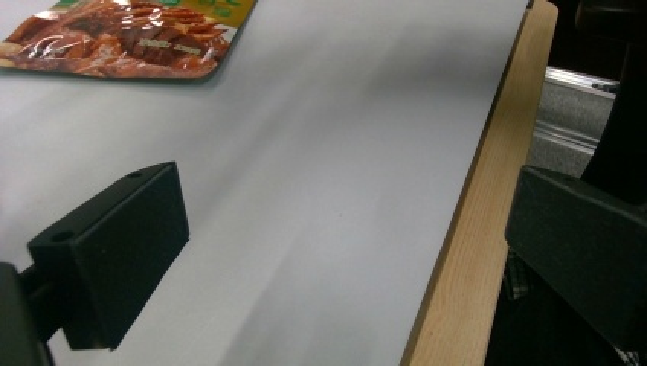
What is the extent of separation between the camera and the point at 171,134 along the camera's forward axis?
0.645ft

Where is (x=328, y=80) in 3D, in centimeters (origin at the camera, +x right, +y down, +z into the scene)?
(0.4, -7.4, 23.8)

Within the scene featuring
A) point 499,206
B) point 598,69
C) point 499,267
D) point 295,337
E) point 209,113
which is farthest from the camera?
point 598,69

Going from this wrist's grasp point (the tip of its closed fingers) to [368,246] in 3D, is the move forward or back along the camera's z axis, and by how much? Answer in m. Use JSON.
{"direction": "forward", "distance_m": 0.048}

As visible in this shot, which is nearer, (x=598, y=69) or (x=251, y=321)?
(x=251, y=321)

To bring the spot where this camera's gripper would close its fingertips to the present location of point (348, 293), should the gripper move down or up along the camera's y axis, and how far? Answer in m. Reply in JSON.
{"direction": "down", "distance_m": 0.052}

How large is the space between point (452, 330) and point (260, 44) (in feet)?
0.776

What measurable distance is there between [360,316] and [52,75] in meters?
0.258

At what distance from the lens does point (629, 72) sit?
0.279 m

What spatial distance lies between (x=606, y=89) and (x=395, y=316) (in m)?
1.447

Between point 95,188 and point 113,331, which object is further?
point 95,188

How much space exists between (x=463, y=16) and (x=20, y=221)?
0.354m

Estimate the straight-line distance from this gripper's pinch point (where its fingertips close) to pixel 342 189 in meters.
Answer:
0.069

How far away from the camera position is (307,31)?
0.279 meters

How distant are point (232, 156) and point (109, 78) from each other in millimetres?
120

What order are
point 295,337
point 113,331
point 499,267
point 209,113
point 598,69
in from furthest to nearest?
point 598,69, point 209,113, point 499,267, point 295,337, point 113,331

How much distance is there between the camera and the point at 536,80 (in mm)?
272

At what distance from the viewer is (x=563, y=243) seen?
0.242 ft

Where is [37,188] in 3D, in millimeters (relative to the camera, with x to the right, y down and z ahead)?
(-147, 3, 169)

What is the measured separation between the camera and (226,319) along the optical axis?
133 millimetres

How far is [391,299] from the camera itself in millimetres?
141

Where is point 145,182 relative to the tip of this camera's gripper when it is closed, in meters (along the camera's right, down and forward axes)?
(-0.047, 0.004, -0.030)

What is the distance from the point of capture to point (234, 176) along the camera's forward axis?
17.9 centimetres

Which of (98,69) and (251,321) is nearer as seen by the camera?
(251,321)

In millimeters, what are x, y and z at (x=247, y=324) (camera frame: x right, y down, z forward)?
(-30, 56, 132)

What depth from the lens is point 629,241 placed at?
61 millimetres

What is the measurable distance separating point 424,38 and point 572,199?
0.242m
